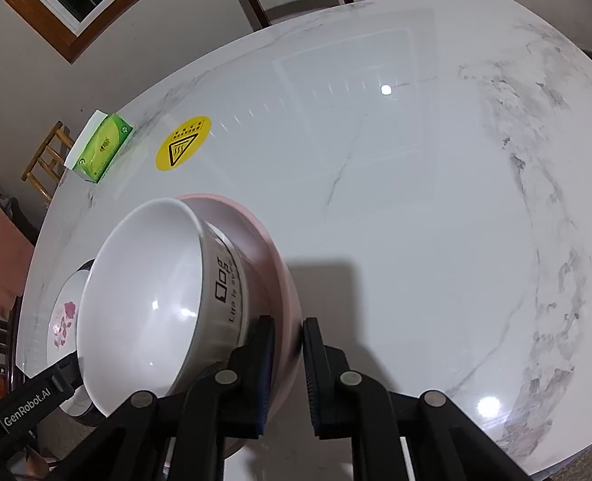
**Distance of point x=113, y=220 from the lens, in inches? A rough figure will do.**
Somewhere near 13 inches.

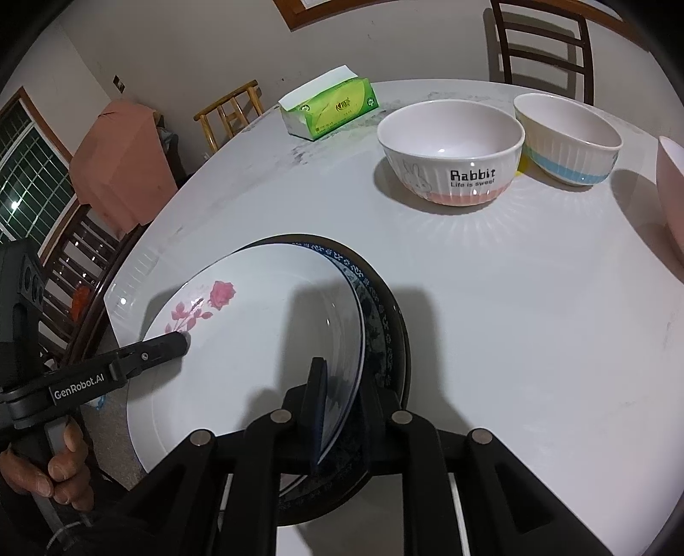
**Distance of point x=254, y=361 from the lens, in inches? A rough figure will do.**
Somewhere near 7 inches.

